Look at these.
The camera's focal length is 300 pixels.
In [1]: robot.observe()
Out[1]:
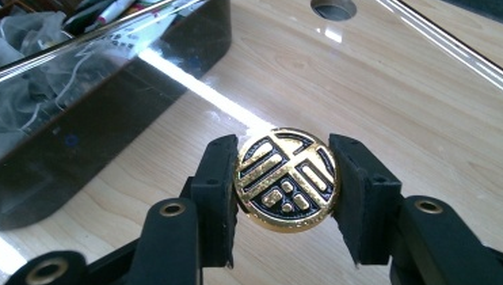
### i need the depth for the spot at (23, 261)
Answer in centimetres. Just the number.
18.4

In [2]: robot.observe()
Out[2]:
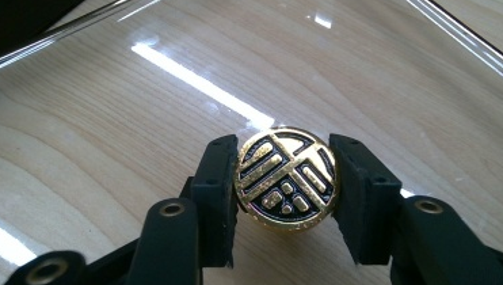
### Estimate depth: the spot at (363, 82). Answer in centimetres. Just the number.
15.5

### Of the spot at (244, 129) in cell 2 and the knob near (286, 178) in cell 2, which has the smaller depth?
knob near (286, 178) in cell 2

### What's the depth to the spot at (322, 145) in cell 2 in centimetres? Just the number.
9.2

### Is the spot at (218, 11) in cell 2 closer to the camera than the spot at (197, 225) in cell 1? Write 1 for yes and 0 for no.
0

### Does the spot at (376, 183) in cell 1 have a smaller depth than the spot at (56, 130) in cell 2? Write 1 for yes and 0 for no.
1

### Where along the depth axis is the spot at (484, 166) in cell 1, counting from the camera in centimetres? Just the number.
22.1

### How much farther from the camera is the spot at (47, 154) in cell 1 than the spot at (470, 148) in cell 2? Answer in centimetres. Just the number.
2.6

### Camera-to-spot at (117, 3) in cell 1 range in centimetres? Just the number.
22.9

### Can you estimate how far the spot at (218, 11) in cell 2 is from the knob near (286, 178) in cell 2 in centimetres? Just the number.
12.3

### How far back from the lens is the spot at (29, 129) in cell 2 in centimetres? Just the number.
14.0

